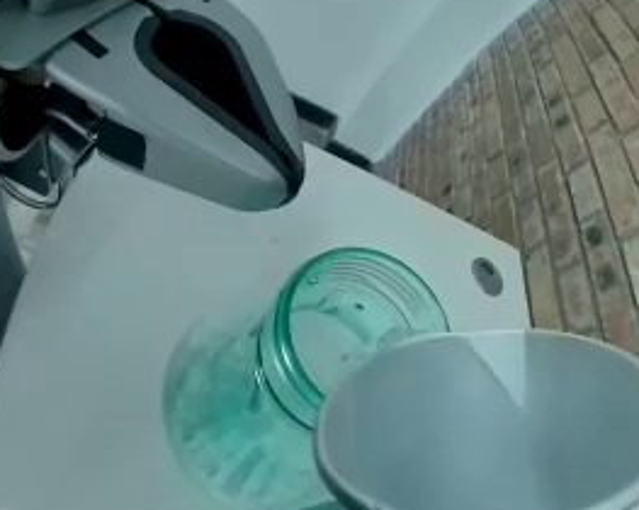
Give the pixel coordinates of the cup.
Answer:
(501, 508)

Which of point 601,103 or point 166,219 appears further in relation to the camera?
point 601,103

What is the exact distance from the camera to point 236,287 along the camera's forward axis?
380mm

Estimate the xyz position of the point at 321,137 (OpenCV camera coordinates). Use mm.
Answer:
(-7, -508, 1670)

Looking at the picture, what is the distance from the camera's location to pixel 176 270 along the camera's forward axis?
1.214ft

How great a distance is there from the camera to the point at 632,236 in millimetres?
380

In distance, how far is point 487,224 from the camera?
72.1 centimetres

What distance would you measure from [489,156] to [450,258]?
43.9cm

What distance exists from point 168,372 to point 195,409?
0.04 meters

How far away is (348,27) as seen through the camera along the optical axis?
129.3 centimetres

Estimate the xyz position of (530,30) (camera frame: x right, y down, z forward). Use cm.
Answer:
(51.6, -66.7, 85.6)

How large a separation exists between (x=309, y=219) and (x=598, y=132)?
20.23 inches

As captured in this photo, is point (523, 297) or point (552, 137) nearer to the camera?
point (523, 297)

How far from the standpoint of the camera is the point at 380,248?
1.537 feet

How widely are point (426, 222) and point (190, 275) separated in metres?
0.32

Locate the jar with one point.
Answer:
[290, 372]

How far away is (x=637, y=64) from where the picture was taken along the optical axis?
467 mm

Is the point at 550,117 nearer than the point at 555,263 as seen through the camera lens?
No

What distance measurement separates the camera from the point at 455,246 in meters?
0.53
